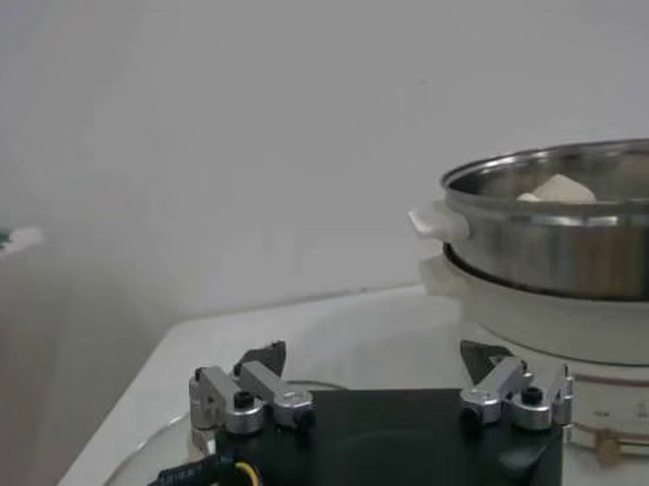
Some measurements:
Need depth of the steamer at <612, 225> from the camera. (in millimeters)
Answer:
277
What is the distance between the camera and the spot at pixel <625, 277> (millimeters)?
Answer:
285
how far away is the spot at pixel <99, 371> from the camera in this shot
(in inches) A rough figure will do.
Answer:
31
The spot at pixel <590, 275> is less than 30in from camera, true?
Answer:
yes
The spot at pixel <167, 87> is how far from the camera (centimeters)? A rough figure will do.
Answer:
65
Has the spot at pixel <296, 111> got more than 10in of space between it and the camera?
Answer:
yes
